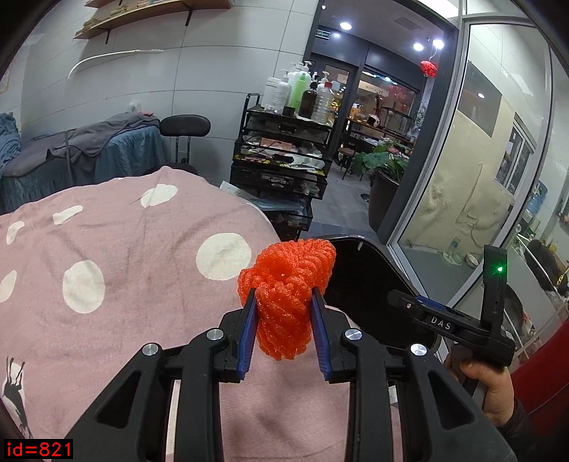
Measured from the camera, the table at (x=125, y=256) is 9 in away.
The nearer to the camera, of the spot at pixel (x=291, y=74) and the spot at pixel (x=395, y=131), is the spot at pixel (x=291, y=74).
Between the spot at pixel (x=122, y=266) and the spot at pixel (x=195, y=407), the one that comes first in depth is the spot at pixel (x=195, y=407).
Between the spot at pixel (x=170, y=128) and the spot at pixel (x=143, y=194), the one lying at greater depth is the spot at pixel (x=170, y=128).
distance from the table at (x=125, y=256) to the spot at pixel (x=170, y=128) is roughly 44 in
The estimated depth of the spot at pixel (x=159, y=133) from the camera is 38 in.
